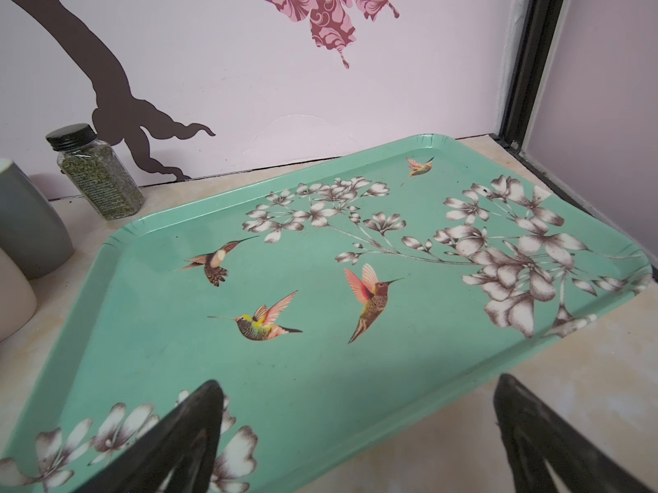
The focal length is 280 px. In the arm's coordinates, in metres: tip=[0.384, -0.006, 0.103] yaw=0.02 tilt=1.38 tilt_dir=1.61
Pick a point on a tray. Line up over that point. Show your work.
Tray: at (509, 268)
Spot straight below the gripper: (372, 474)
Error right in the picture ≈ 0.124 m
Error up in the picture ≈ 0.125 m
Picture right, in the arm's axes = (cos(yaw), sin(yaw)) = (cos(0.02), sin(0.02)) = (1.000, 0.020)
Picture up, in the arm's axes = (-sin(yaw), cos(yaw)) = (-0.020, 1.000)
Move = error right × picture right + error up × picture up = 0.124 × (1.000, 0.020) + 0.125 × (-0.020, 1.000) = (0.121, 0.127) m
Target = tip + move = (0.384, -0.006) + (0.121, 0.127) = (0.505, 0.121) m
Distance to move = √(0.121² + 0.127²) = 0.175 m
Already lined up (within 0.02 m)? 0.175 ≥ 0.02, so no
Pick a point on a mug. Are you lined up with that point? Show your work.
Mug: at (40, 237)
Spot straight below the gripper: (372, 474)
Error right in the picture ≈ -0.332 m
Error up in the picture ≈ 0.184 m
Picture right, in the arm's axes = (cos(yaw), sin(yaw)) = (cos(0.02), sin(0.02)) = (1.000, 0.020)
Picture up, in the arm's axes = (-sin(yaw), cos(yaw)) = (-0.020, 1.000)
Move = error right × picture right + error up × picture up = -0.332 × (1.000, 0.020) + 0.184 × (-0.020, 1.000) = (-0.336, 0.177) m
Target = tip + move = (0.384, -0.006) + (-0.336, 0.177) = (0.048, 0.171) m
Distance to move = √((-0.336)² + 0.177²) = 0.380 m
Lined up (within 0.02 m)? 0.380 ≥ 0.02, so no
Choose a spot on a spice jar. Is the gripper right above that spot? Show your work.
Spice jar: at (87, 160)
Spot straight below the gripper: (372, 474)
Error right in the picture ≈ -0.315 m
Error up in the picture ≈ 0.264 m
Picture right, in the arm's axes = (cos(yaw), sin(yaw)) = (cos(0.02), sin(0.02)) = (1.000, 0.020)
Picture up, in the arm's axes = (-sin(yaw), cos(yaw)) = (-0.020, 1.000)
Move = error right × picture right + error up × picture up = -0.315 × (1.000, 0.020) + 0.264 × (-0.020, 1.000) = (-0.320, 0.258) m
Target = tip + move = (0.384, -0.006) + (-0.320, 0.258) = (0.064, 0.252) m
Distance to move = √((-0.320)² + 0.258²) = 0.411 m
Lined up (within 0.02 m)? 0.411 ≥ 0.02, so no
